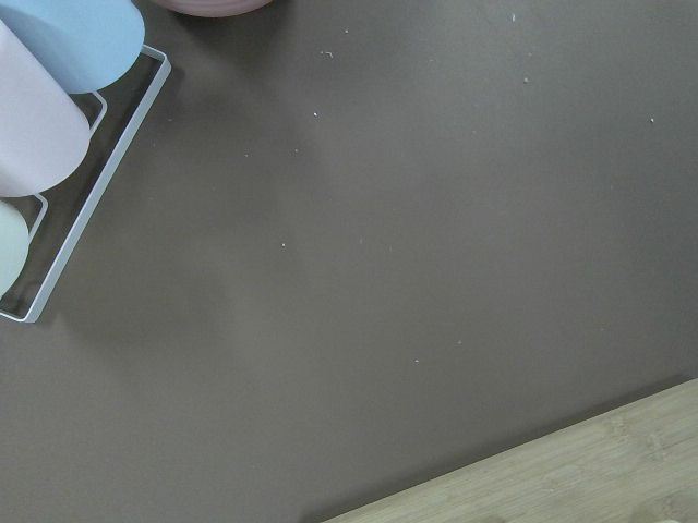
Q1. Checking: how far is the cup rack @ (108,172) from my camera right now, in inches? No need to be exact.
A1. 15 in

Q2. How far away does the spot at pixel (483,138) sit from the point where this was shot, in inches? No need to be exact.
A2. 17 in

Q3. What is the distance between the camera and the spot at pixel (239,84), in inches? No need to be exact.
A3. 16 in

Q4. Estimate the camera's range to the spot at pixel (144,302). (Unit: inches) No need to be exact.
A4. 15 in

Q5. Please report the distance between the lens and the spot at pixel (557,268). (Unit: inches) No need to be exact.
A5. 16 in

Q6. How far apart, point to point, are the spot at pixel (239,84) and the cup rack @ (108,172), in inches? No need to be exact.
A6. 5 in

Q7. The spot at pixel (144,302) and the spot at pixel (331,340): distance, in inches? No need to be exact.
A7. 6 in

